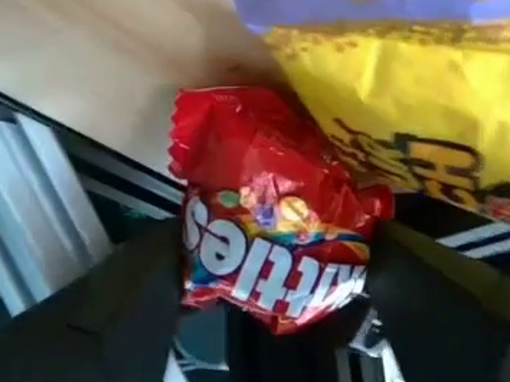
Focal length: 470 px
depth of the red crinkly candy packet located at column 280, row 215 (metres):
0.091
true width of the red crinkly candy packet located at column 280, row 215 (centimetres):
4.4
